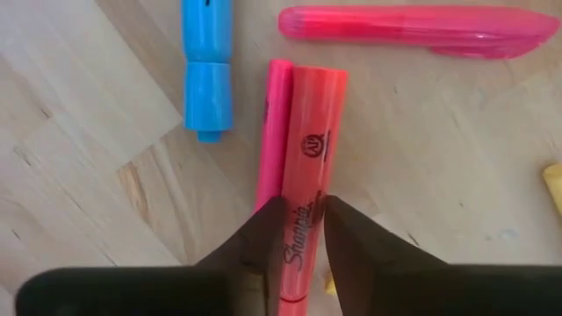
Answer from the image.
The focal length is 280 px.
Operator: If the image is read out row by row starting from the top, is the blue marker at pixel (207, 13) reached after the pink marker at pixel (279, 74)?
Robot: no
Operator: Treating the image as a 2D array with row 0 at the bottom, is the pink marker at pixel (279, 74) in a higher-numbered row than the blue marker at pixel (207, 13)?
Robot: no
